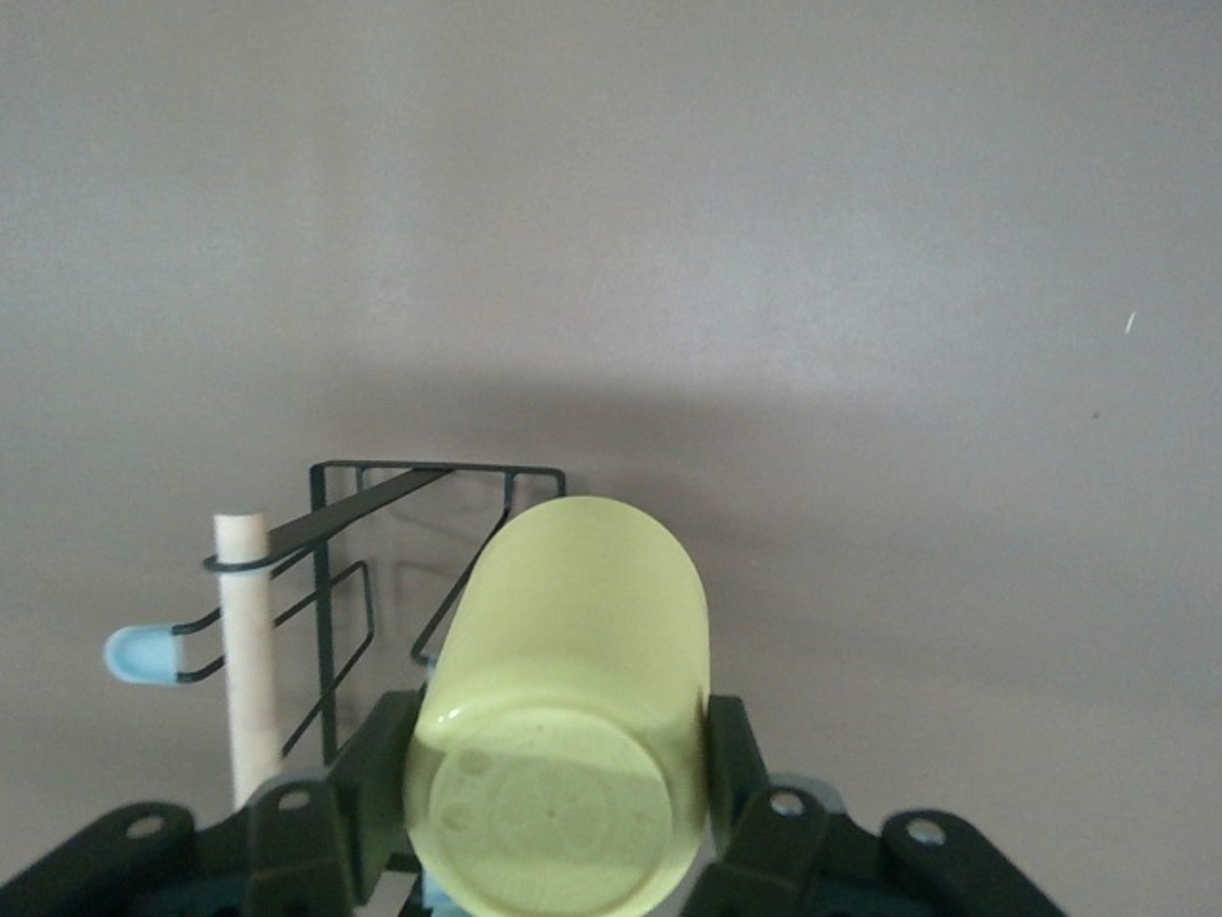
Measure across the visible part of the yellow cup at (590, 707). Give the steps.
Physical size ≈ 5.2 cm
Opposite edges: (422, 704), (702, 709)
Size in the image = √((702 − 422)² + (709 − 704)²) = 280 px
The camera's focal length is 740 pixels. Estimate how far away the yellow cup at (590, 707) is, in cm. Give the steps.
Depth = focal length × physical size / size in the image = 740 × 5.2 / 280 = 13.7 cm
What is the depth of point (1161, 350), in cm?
33.4
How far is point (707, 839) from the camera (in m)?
0.276
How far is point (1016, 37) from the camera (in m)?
0.321
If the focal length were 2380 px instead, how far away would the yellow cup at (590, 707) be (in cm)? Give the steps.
Depth = focal length × physical size / size in the image = 2380 × 5.2 / 280 = 44.2 cm
